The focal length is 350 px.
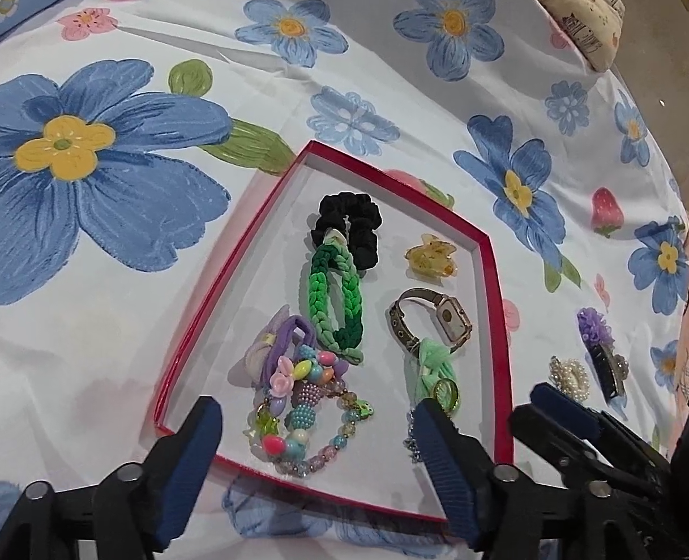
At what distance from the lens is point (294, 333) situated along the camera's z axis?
8.36 inches

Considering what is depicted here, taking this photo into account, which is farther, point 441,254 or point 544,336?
point 544,336

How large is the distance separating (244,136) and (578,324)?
52.3 cm

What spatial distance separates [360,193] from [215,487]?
261 mm

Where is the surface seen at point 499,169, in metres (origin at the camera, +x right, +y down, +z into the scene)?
(0.257, -0.186, 0.517)

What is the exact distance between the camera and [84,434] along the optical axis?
116mm

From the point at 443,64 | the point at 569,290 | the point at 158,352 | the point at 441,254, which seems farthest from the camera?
the point at 569,290

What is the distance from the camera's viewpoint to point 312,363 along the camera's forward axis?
0.602 feet

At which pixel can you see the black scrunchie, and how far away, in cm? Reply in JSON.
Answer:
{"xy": [347, 222], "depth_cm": 28.5}

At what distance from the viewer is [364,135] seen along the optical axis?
1.296 ft

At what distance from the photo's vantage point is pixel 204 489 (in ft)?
0.43

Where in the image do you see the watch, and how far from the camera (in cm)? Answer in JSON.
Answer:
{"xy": [432, 318], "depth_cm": 28.0}

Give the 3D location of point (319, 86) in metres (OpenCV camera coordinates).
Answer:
(-0.026, -0.235, 0.375)

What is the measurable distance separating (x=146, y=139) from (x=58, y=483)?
24.8 cm

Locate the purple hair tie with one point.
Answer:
(289, 338)

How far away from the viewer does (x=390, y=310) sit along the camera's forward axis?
0.26m

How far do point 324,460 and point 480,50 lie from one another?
1.853 feet

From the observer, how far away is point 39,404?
0.354 feet

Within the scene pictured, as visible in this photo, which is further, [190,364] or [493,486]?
[190,364]

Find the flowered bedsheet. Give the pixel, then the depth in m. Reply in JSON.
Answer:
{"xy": [51, 293], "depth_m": 0.139}

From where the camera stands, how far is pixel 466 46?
414mm

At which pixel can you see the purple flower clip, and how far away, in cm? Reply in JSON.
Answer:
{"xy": [599, 346], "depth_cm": 41.8}
